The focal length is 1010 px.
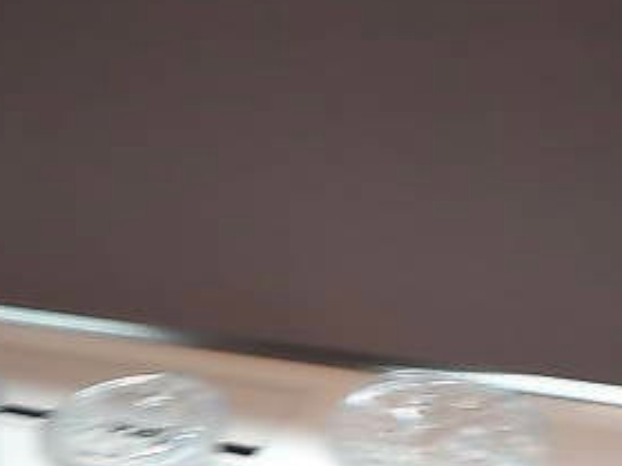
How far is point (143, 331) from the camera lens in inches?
35.43

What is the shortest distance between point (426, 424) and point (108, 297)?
1.618 feet

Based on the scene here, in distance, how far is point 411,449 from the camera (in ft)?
1.412

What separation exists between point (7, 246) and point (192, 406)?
436mm

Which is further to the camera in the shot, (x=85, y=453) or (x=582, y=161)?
(x=582, y=161)

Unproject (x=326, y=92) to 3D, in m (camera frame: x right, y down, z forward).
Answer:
(0.011, -0.096, 0.711)

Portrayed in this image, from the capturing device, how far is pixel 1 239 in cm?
90.2

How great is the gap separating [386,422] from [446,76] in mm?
295

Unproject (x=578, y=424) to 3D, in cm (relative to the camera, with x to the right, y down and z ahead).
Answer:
(19.1, 13.6, 70.8)

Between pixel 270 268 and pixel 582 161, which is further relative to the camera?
pixel 270 268

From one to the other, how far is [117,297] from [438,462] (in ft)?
1.667

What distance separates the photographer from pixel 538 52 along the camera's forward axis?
2.101 feet

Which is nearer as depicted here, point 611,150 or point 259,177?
point 611,150

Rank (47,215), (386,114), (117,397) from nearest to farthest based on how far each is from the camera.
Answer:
1. (117,397)
2. (386,114)
3. (47,215)

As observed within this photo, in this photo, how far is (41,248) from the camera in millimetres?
886

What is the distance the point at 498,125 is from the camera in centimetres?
67.1

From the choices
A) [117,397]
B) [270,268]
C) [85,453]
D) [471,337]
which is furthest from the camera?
[270,268]

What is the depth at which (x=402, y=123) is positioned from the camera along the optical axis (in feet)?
2.291

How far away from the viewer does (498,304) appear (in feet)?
2.385

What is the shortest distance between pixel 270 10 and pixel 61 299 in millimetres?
350

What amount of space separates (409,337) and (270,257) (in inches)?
4.89

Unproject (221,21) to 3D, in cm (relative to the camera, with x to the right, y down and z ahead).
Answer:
(-6.1, -14.5, 72.1)

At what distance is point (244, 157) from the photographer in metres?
0.762
